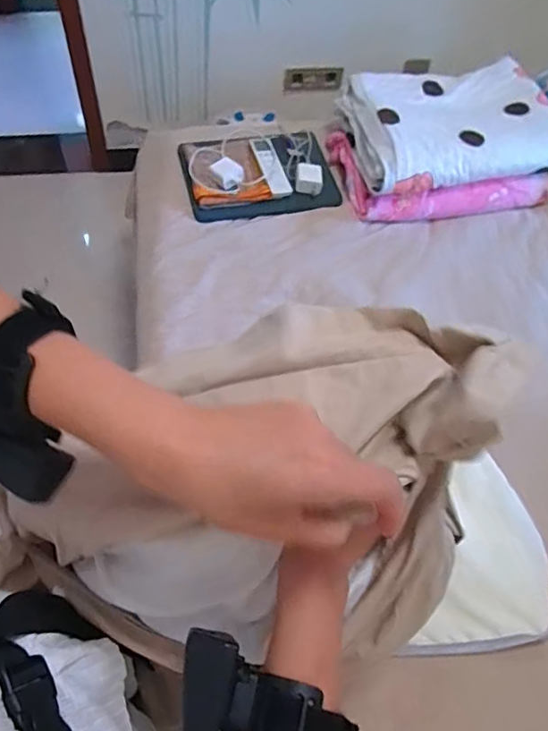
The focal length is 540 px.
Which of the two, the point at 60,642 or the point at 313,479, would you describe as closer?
the point at 313,479

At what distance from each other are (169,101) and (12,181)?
2.288 feet

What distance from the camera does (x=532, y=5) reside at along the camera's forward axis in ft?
6.310

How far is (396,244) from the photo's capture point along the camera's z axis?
1.182m

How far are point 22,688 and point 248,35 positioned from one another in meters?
1.944

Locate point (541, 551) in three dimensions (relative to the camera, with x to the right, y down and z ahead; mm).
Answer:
(380, 275, 800)

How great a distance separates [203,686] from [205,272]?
886 millimetres

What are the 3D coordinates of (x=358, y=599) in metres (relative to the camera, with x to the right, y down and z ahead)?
(0.057, 0.165, 0.370)

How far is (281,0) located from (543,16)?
857 mm

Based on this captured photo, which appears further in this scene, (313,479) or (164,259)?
(164,259)

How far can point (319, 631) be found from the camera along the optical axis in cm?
30.4

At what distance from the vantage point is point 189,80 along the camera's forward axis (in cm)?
189.6

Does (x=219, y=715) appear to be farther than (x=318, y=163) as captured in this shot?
No

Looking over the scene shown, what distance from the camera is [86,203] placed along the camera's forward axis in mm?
2043

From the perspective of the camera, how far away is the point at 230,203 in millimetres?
1206

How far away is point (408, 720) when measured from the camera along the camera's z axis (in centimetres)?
71.1

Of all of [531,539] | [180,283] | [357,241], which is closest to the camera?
[531,539]

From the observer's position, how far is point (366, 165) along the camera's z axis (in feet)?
3.931

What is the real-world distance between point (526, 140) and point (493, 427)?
44.86 inches

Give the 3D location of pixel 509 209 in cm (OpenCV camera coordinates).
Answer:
(49.3, -32.3, 125.8)

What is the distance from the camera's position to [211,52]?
183.2 centimetres

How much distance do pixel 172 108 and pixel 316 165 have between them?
94.2 centimetres

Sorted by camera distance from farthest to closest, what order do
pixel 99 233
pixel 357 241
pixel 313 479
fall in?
pixel 99 233 → pixel 357 241 → pixel 313 479
